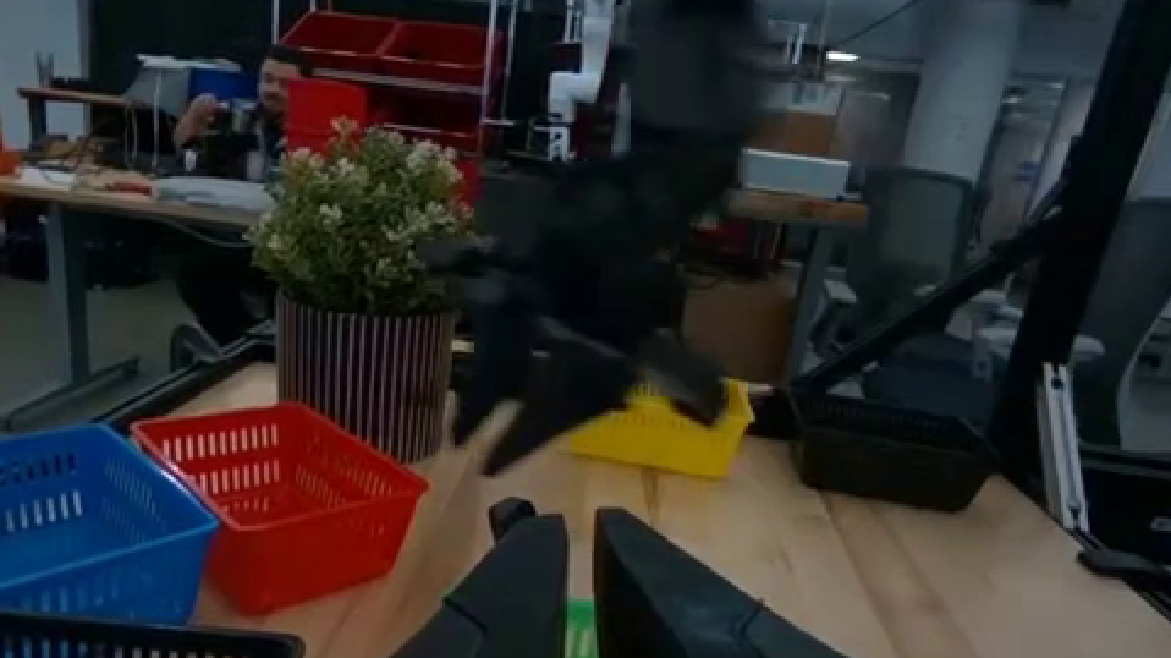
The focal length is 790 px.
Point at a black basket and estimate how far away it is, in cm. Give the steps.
Location: (873, 451)
Opposite edges: (797, 436), (990, 471)
Span in the image = √((990 - 797)² + (471 - 436)²) = 196 px
Actual span ≈ 16.4 cm
Distance from the camera = focal length · actual span / span in the image = 790 · 16.4 / 196 = 66.1 cm
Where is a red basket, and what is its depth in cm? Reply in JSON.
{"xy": [299, 470], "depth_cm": 54.9}
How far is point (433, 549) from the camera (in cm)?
51.2
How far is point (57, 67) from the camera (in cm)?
416.6
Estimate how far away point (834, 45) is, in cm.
404.6
